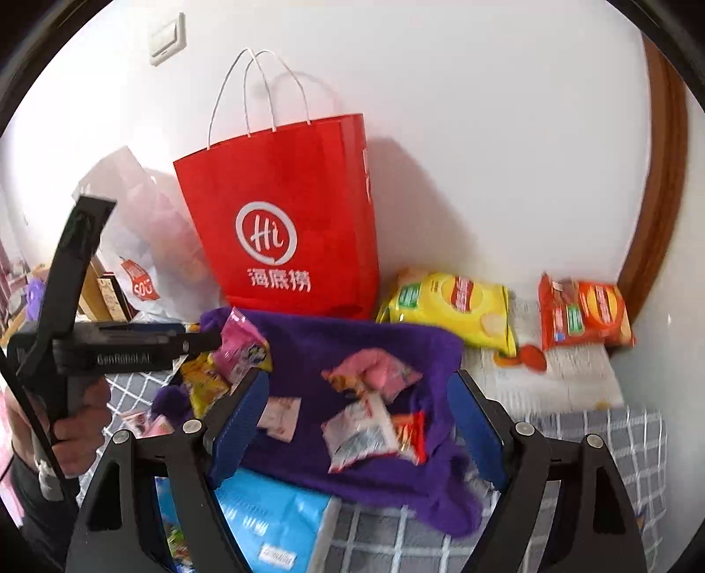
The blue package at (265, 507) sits 15.2cm from the camera.
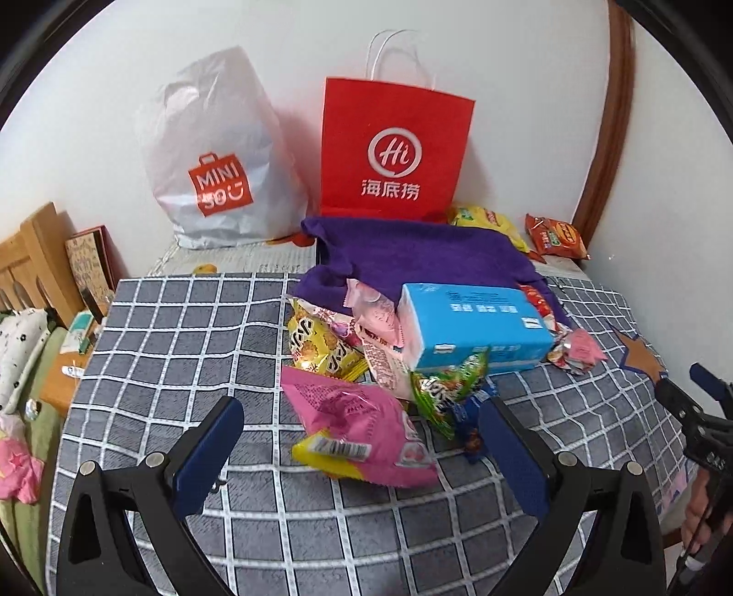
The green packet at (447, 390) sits 21.2cm from the camera.
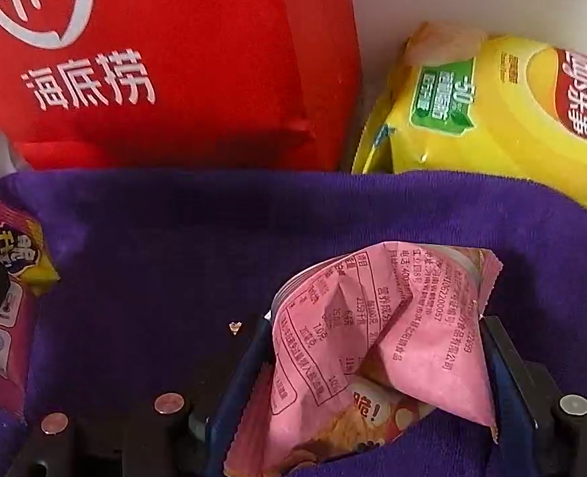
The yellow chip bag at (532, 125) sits 15.8cm from the camera.
